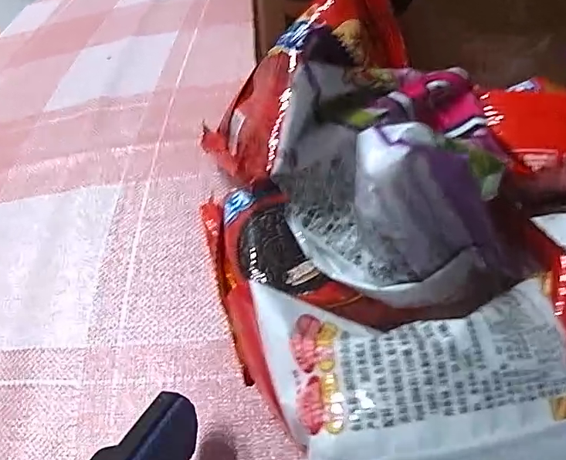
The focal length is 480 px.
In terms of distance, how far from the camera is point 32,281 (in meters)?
0.244

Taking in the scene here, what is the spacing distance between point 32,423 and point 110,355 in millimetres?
51

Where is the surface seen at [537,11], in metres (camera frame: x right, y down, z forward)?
(0.146, -0.138, 0.239)

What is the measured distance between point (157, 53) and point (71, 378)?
30.6 centimetres

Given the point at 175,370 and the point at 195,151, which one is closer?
the point at 175,370

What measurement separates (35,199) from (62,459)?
0.590ft

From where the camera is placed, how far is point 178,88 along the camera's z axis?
14.15 inches

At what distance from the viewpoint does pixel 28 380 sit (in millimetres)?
202

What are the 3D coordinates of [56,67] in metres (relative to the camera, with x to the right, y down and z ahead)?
(-0.236, -0.162, 0.425)

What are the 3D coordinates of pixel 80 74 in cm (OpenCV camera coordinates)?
(-19.5, -14.4, 40.3)

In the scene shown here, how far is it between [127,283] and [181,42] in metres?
0.270

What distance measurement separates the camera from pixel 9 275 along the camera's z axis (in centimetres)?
25.0

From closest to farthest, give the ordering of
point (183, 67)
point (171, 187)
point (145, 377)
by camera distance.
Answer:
1. point (145, 377)
2. point (171, 187)
3. point (183, 67)

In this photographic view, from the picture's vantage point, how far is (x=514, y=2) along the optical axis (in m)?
0.236

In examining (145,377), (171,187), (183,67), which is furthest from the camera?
(183,67)

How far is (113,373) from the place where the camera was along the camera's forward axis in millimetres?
202

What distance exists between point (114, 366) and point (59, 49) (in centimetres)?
39.8

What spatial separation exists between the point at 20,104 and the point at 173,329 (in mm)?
308

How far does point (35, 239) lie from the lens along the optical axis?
26.6 cm

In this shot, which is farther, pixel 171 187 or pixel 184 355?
pixel 171 187

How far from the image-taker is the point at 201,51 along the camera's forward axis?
400 mm

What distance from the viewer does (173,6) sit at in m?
0.486
